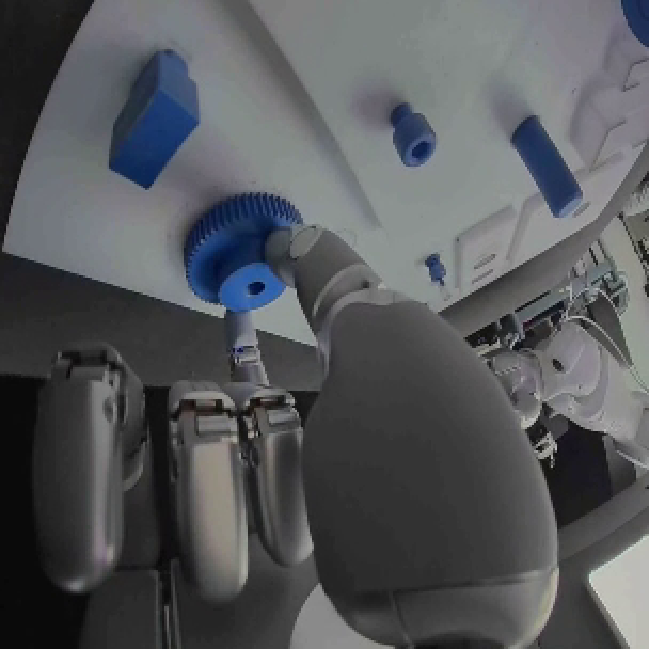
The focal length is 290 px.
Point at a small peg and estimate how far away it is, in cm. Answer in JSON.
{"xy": [415, 133], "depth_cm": 7.6}
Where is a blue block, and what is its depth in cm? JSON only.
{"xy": [154, 118], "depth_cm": 4.7}
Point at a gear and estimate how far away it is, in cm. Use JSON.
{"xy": [248, 255], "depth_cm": 11.7}
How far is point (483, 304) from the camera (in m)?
0.437
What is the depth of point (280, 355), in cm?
29.7
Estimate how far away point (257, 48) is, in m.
0.062
